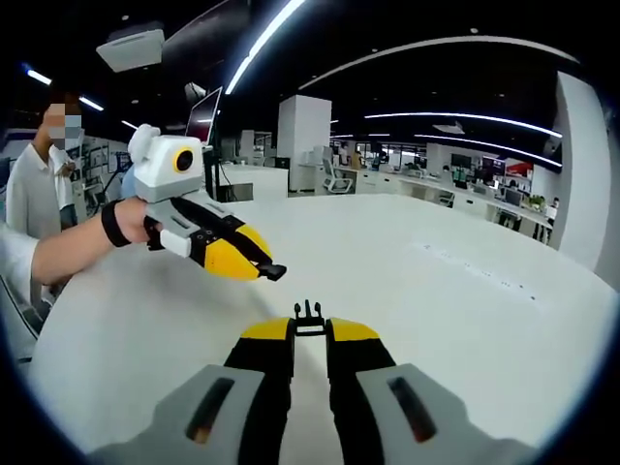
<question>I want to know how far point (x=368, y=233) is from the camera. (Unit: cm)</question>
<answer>38.0</answer>
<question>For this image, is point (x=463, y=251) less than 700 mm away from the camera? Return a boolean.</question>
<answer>True</answer>
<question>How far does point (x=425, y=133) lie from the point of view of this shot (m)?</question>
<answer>4.271</answer>
